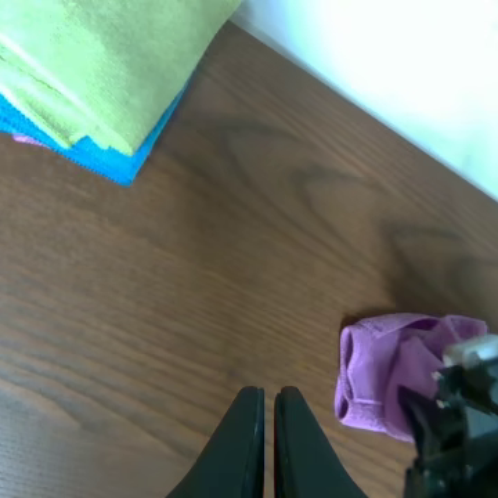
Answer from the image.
Looking down from my wrist, is the yellow-green cloth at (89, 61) off to my left? Answer yes or no.
Answer:
yes
Given the gripper's current pointing direction, how far ahead of the fingertips is the yellow-green cloth? Report lengths in cm.
Answer:
20.5cm
Point the gripper at the yellow-green cloth: going by the camera picture, up or down?
Answer:
up
